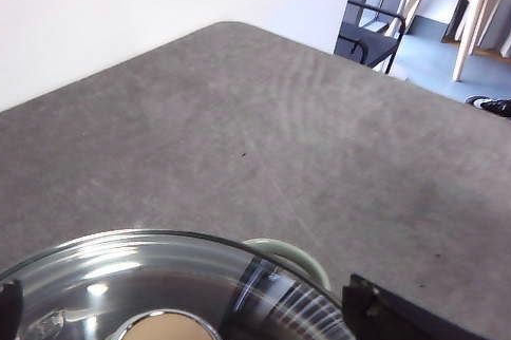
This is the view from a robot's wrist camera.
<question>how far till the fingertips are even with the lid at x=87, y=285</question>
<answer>~116 mm</answer>
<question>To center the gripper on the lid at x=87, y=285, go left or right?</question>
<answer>left</answer>
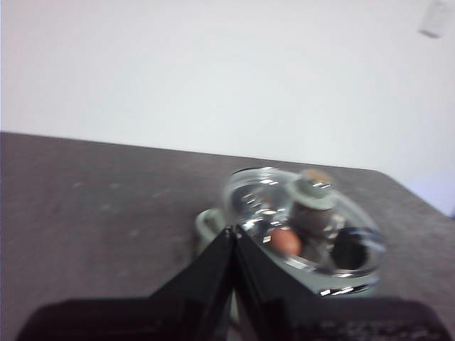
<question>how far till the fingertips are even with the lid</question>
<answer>~297 mm</answer>
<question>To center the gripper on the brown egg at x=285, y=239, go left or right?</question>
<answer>right</answer>
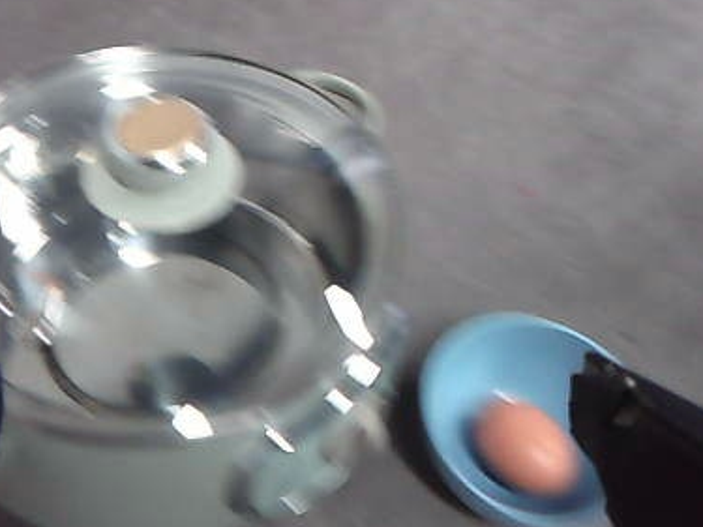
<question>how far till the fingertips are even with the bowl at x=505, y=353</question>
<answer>~317 mm</answer>
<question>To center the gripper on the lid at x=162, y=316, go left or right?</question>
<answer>left</answer>
